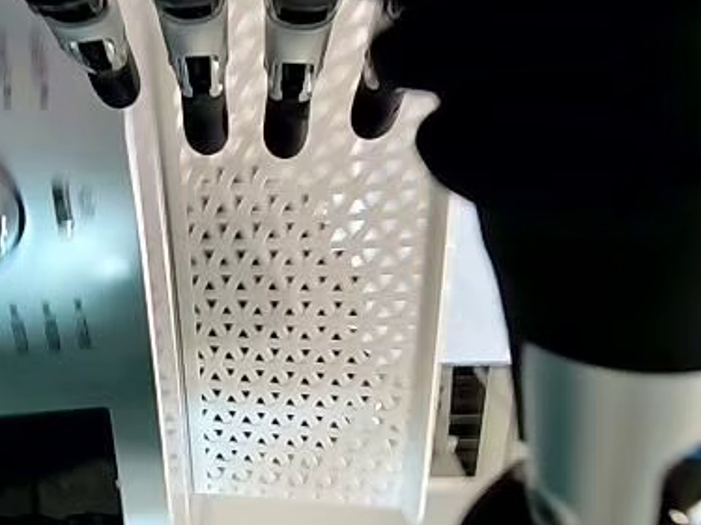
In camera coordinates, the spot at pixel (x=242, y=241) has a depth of 12.3 inches.
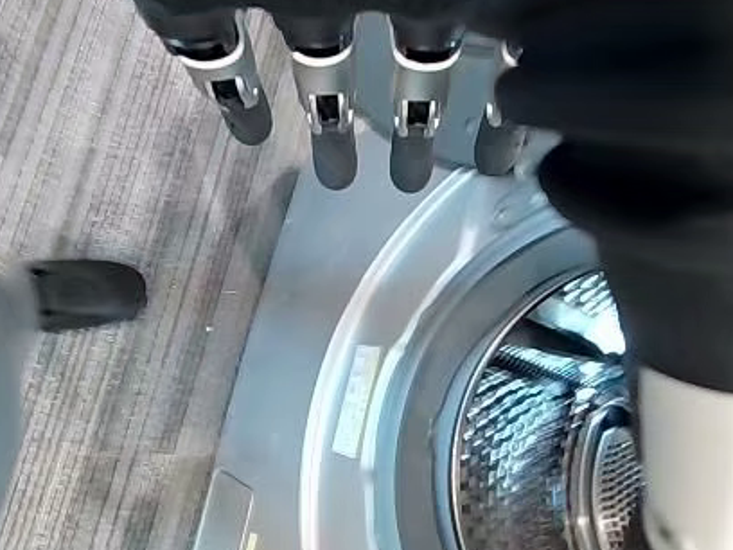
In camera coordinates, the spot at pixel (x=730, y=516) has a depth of 3.6 inches.
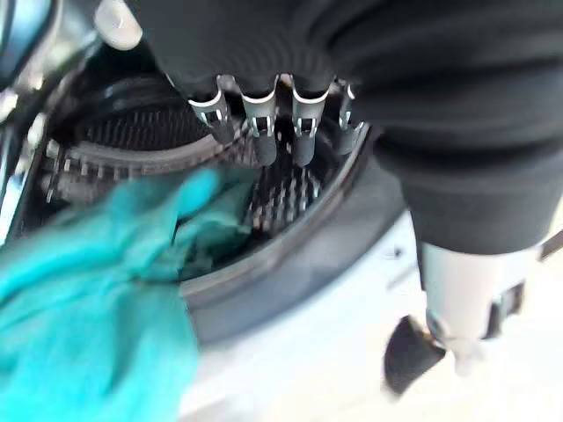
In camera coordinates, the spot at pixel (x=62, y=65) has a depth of 10.5 inches.
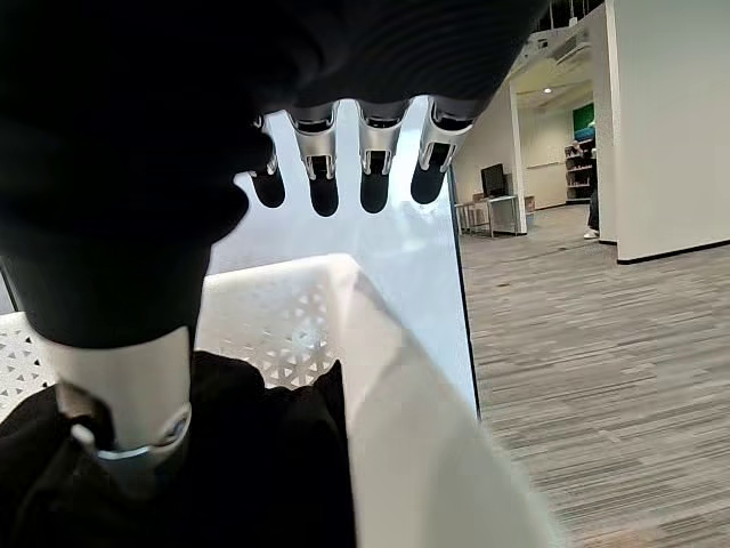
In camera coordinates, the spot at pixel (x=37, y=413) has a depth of 3.8 inches.
